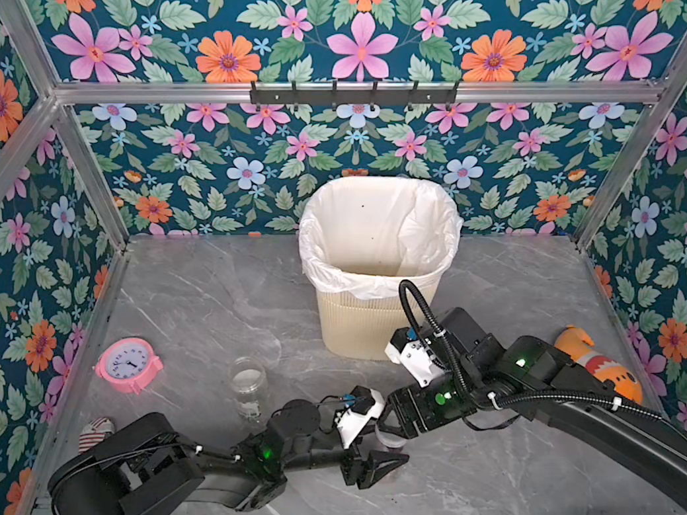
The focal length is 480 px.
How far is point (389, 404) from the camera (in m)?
0.67
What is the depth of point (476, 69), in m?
0.93
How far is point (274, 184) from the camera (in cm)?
114.3
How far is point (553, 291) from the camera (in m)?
1.13
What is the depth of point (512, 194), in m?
1.16
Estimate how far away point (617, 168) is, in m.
1.08
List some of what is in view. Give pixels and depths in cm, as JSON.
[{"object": "white plastic bin liner", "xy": [375, 237], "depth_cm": 98.4}, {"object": "black hook rail", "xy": [258, 95], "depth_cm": 93.0}]
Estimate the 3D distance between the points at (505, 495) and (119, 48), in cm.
105.8
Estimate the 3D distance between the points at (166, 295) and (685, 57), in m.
1.14
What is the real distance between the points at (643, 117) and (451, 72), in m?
0.42
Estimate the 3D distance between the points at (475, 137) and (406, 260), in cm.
33.2
